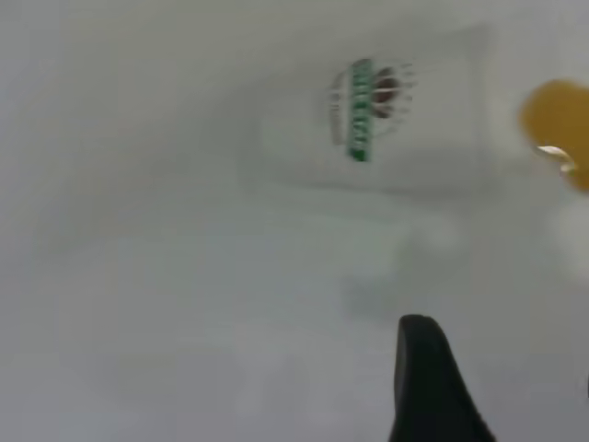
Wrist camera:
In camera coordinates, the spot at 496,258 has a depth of 324 millimetres.
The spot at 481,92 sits 325 millimetres from the camera.
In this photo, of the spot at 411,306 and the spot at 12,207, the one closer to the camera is the spot at 411,306.
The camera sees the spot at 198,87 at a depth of 366 millimetres.
